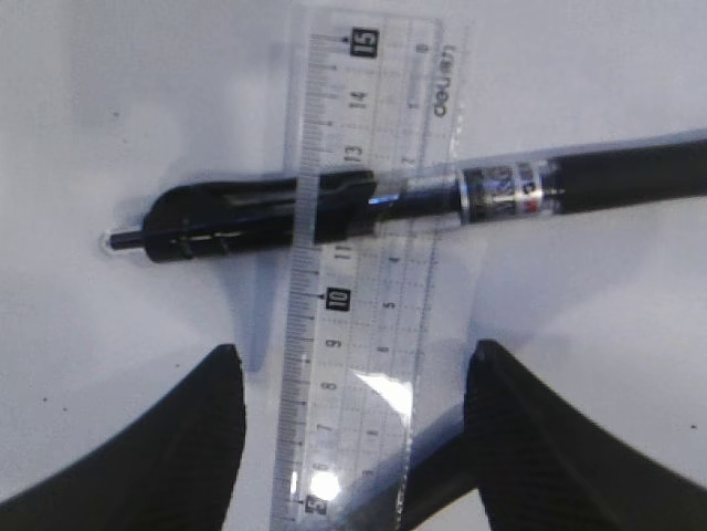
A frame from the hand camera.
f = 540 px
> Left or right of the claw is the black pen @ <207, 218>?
Left, as far as I can tell.
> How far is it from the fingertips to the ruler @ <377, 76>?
I'd put it at 6.0cm.
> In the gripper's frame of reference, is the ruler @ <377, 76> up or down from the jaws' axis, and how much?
Move 5.9cm up.
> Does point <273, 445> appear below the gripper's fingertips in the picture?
Yes.
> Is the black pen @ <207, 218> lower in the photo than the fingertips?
No.
